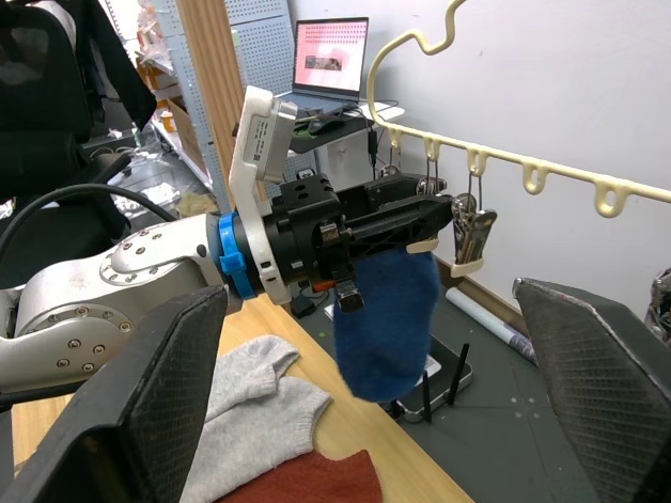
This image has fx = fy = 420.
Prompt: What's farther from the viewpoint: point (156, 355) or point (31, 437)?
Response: point (31, 437)

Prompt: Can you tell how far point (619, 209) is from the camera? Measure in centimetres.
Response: about 17.5 cm

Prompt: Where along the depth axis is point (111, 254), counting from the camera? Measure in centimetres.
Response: about 23.3 cm

